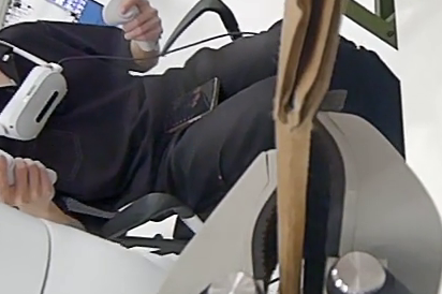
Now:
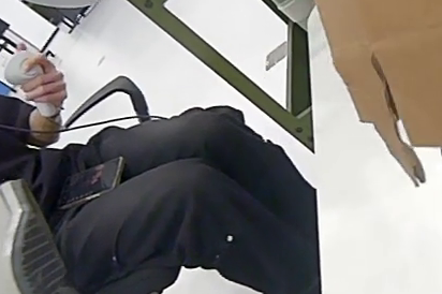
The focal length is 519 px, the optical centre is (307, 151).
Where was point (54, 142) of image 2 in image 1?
[154, 67]
